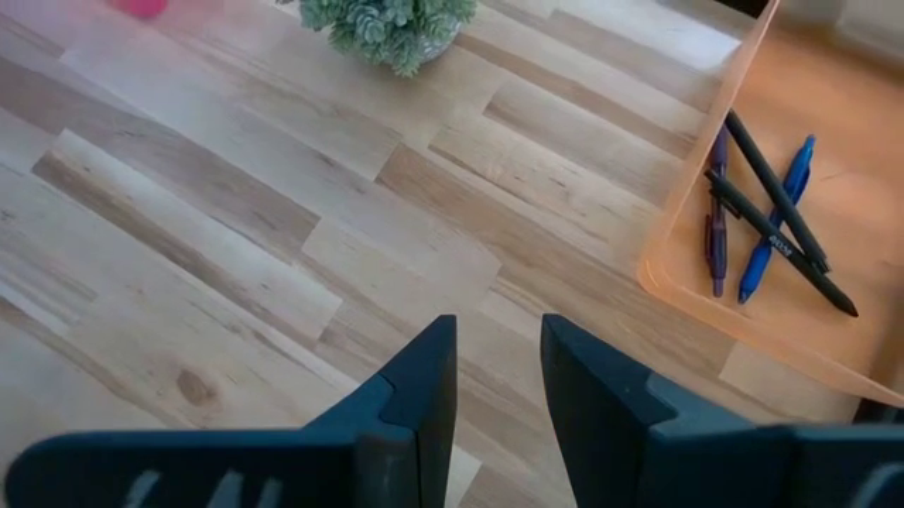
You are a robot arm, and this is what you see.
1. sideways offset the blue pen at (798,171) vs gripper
237 millimeters to the right.
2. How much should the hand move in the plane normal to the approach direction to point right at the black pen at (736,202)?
179 millimeters to the right / 21 millimeters down.
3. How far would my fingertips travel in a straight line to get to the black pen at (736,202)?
279 millimeters.
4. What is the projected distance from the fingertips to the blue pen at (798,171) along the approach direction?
241 millimeters.
